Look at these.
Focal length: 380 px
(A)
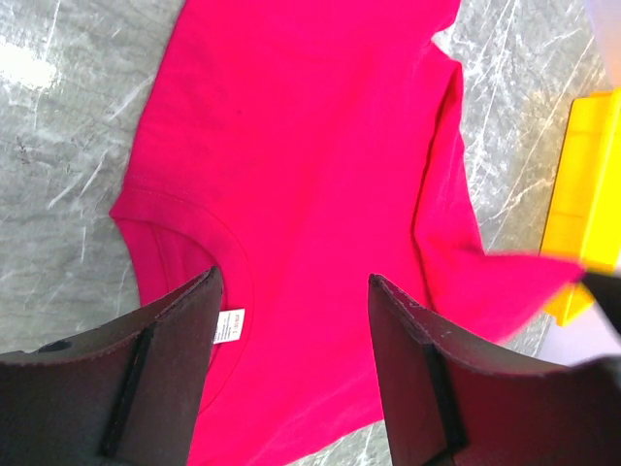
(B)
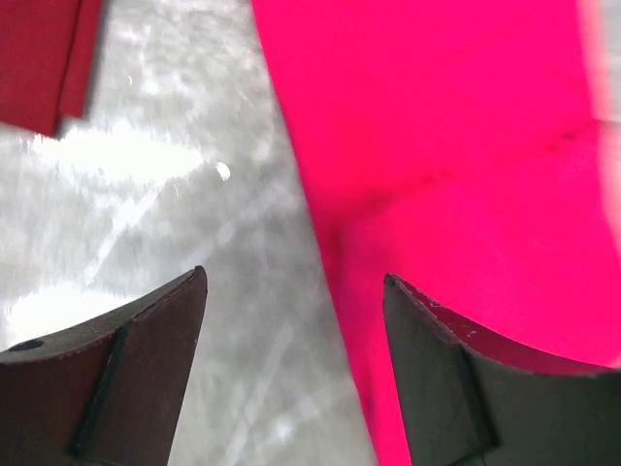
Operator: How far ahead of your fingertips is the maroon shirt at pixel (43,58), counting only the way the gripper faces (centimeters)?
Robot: Roughly 10.4 centimetres.
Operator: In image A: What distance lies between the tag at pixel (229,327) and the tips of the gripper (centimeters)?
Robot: Something like 14.2 centimetres.
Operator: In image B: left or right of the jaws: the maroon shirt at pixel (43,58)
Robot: Should be left.
